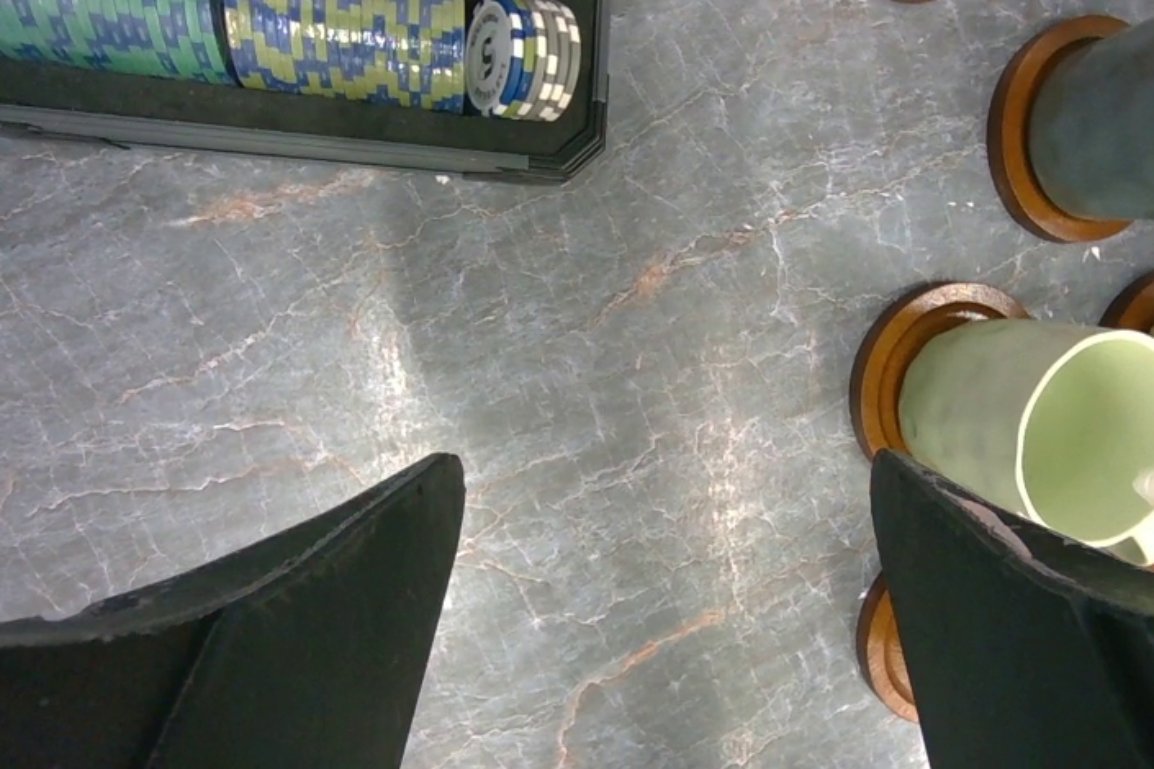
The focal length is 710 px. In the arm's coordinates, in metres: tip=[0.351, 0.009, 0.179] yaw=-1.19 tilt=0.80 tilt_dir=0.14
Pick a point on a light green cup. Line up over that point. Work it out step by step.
Light green cup: at (1005, 380)
Where the gripper would land: (572, 377)
Offset right in the image ≈ 0.160 m
Offset up in the image ≈ 0.003 m
Image right, in the arm's axes = (cos(yaw), sin(yaw)) = (cos(-1.19), sin(-1.19)) = (0.372, -0.928)
Image up, in the arm's axes = (-sin(yaw), cos(yaw)) = (0.928, 0.372)
Move = offset right × image right + offset up × image up = 0.160 × (0.372, -0.928) + 0.003 × (0.928, 0.372) = (0.062, -0.147) m
Target = tip + move = (0.351, 0.009) + (0.062, -0.147) = (0.413, -0.138) m
Distance to move = √(0.062² + (-0.147)²) = 0.160 m
Already lined up (within 0.02 m)? 0.160 ≥ 0.02, so no
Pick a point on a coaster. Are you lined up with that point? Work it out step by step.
Coaster: at (1068, 36)
Where the gripper would land: (572, 377)
Offset right in the image ≈ 0.241 m
Offset up in the image ≈ 0.162 m
Image right, in the arm's axes = (cos(yaw), sin(yaw)) = (cos(-1.19), sin(-1.19)) = (0.372, -0.928)
Image up, in the arm's axes = (-sin(yaw), cos(yaw)) = (0.928, 0.372)
Move = offset right × image right + offset up × image up = 0.241 × (0.372, -0.928) + 0.162 × (0.928, 0.372) = (0.240, -0.163) m
Target = tip + move = (0.351, 0.009) + (0.240, -0.163) = (0.591, -0.154) m
Distance to move = √(0.240² + (-0.163)²) = 0.290 m
Lined up (within 0.02 m)? 0.290 ≥ 0.02, so no
